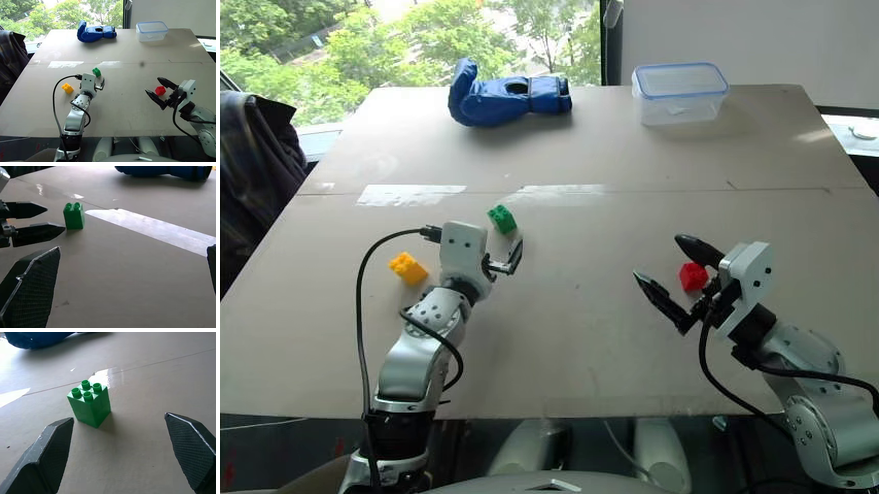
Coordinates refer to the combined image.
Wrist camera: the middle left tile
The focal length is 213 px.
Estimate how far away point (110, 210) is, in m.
0.447
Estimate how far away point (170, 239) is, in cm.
34.0
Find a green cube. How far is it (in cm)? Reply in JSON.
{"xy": [74, 215], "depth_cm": 38.1}
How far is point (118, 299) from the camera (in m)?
0.245
